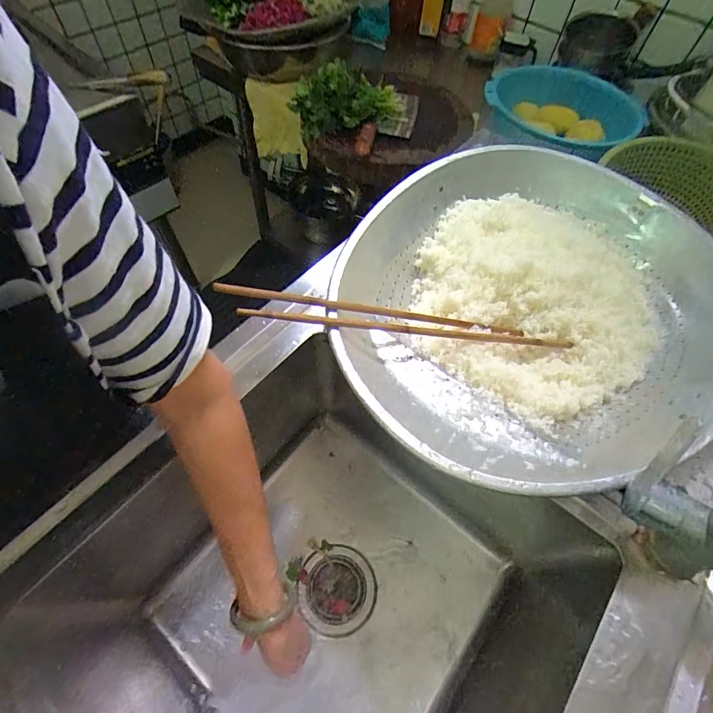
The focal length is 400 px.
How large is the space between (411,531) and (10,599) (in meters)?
0.474

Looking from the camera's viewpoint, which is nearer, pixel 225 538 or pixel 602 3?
pixel 225 538

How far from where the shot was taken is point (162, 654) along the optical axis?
505mm

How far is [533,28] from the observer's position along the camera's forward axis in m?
1.055

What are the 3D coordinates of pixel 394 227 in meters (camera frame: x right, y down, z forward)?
(0.053, -0.180, 0.556)

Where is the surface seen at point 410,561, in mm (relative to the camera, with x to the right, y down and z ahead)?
(82, 309, 599)

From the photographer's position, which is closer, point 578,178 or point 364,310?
point 364,310

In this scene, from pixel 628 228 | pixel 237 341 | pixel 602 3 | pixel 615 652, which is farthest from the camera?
pixel 602 3

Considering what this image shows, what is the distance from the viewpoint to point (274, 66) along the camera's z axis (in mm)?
937

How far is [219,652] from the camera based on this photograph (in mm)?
534

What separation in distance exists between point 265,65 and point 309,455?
937 millimetres

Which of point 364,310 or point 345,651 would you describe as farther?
point 345,651

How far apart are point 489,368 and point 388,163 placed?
0.532 metres

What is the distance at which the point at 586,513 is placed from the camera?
0.397m

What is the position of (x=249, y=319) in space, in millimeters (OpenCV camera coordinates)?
(-129, -45, 480)

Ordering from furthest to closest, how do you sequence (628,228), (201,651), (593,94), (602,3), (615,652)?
(602,3) > (593,94) > (628,228) > (201,651) > (615,652)

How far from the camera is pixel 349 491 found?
63.7 centimetres

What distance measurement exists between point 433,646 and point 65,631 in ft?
1.447

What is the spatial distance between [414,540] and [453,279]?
0.394 meters

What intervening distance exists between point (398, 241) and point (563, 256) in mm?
232

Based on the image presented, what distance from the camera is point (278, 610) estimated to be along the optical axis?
1.297 feet

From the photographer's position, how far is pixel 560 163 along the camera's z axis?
2.080ft

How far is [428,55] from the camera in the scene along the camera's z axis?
1.112 metres
